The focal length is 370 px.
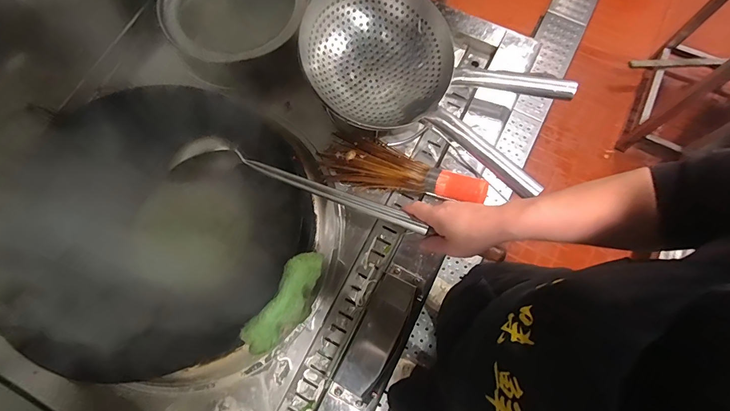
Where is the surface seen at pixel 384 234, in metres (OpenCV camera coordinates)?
(0.037, 0.054, 0.696)

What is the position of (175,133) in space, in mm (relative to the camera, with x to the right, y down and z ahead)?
(-281, -106, 547)

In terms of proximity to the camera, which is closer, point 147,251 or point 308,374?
point 147,251

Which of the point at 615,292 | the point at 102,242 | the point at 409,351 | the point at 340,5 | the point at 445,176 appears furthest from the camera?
the point at 409,351

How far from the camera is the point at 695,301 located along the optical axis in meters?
0.22

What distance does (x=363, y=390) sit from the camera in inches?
21.50

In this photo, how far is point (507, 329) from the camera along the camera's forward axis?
37.1 cm

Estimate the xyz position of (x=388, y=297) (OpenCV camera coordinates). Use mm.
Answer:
(38, 147, 592)

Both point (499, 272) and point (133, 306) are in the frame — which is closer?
point (133, 306)

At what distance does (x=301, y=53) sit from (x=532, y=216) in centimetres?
45.9

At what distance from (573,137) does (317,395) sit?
1.57 m

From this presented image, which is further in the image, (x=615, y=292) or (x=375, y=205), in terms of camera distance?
(x=375, y=205)

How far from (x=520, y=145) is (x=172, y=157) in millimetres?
1482

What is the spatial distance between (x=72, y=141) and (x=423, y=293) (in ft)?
1.81

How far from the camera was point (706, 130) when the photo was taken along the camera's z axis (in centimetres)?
174.8

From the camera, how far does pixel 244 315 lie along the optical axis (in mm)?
477

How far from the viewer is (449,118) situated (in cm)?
64.0

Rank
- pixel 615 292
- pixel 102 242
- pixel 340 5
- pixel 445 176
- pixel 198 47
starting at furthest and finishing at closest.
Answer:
1. pixel 198 47
2. pixel 340 5
3. pixel 445 176
4. pixel 102 242
5. pixel 615 292

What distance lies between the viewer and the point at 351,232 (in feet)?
2.33

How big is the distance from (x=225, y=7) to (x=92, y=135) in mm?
478

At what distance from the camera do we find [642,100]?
177.5cm

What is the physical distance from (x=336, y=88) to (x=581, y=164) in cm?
134.2

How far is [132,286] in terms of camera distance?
42.4cm
